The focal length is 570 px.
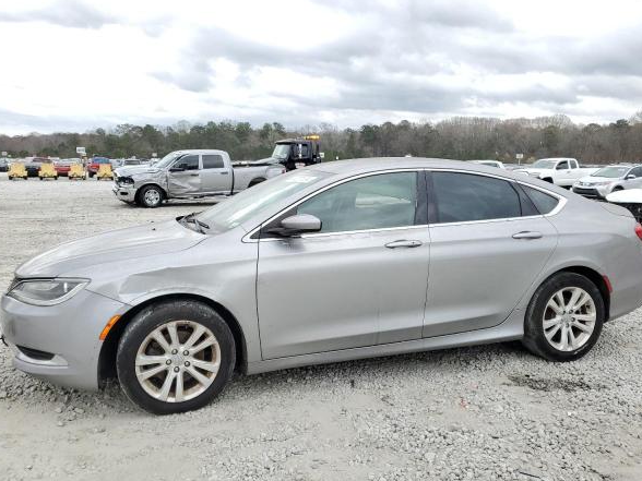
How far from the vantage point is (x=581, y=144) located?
260ft

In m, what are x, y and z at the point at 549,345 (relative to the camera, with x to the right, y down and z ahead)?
(1.70, 0.78, 4.25)

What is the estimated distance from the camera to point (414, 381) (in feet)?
13.1

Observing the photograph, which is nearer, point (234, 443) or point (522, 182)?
point (234, 443)

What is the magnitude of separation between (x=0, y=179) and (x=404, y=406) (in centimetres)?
4354

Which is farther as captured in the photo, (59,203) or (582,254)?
(59,203)

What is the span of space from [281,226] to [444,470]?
169 centimetres

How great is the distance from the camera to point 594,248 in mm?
4305

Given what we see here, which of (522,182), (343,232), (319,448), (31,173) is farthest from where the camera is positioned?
(31,173)

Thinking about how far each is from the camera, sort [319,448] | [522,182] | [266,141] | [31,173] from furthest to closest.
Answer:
[266,141], [31,173], [522,182], [319,448]

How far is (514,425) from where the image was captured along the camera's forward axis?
3341mm

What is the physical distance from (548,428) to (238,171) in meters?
15.9

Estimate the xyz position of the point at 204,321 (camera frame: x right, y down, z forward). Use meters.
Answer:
(-0.69, 0.48, 3.39)

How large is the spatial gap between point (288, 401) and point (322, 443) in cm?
56

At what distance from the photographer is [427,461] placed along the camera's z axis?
9.73ft

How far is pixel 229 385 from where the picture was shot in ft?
12.8

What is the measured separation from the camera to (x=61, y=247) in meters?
3.95

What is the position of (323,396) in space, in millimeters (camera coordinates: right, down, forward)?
(18, 1023, 3747)

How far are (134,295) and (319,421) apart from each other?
1320 mm

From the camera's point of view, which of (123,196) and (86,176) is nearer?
(123,196)

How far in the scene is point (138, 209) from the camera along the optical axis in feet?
56.6

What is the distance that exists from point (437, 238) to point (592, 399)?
4.69 ft

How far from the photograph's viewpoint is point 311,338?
3.66 metres
